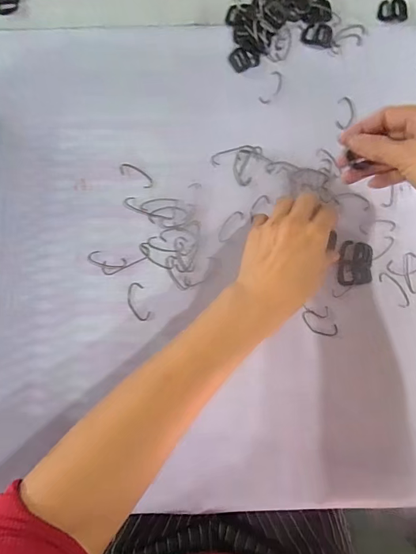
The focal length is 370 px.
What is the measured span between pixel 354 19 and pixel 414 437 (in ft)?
1.427

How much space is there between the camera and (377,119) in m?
0.310

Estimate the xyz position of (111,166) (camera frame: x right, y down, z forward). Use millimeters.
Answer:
(-99, -114, 384)

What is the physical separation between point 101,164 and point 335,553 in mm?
469

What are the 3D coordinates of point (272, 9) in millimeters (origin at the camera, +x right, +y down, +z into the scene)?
(70, -288, 402)

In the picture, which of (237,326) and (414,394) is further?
(414,394)

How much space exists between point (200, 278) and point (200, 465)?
171 millimetres

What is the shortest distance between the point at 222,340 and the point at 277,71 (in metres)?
0.301

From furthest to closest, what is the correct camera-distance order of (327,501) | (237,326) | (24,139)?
(24,139)
(327,501)
(237,326)

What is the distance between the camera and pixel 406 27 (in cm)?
40.9

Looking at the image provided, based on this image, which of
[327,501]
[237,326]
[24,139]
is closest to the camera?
[237,326]

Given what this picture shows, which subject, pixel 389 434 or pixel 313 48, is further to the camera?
pixel 313 48

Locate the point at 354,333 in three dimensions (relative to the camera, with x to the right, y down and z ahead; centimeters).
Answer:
(14.3, 5.5, 36.4)

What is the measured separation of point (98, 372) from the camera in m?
0.361

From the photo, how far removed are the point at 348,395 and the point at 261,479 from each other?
113mm

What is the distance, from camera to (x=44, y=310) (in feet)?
1.191

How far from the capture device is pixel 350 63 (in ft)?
1.317

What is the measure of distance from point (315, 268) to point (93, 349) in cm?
22.0

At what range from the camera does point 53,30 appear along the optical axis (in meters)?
0.402

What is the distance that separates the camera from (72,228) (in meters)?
0.375

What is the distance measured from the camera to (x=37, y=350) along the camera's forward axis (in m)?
0.356

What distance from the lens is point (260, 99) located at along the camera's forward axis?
39.6 centimetres
